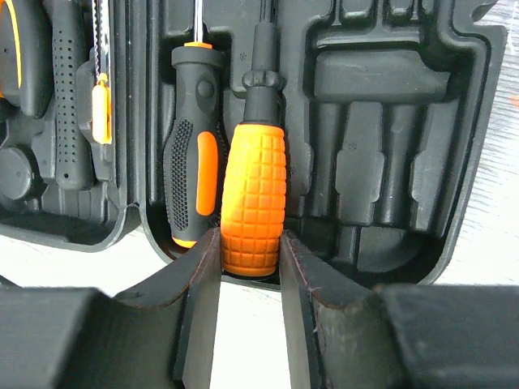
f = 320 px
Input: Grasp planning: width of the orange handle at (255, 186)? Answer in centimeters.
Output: 2.7
